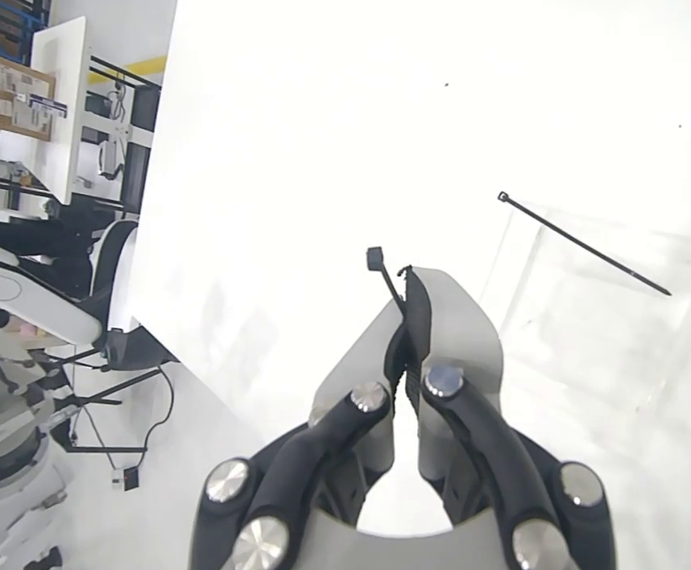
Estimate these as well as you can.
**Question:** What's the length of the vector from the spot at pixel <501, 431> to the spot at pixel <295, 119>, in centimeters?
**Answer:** 38.8 cm or so.

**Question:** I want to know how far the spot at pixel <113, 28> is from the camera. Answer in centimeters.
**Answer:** Roughly 296.8 cm from the viewpoint.

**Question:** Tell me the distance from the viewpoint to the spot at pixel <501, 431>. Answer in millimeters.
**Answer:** That's 69 mm.

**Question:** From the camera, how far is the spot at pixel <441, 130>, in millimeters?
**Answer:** It's about 264 mm away.

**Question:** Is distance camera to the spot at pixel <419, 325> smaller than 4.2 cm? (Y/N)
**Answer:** N

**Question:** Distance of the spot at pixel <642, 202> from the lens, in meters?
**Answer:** Close to 0.168 m.

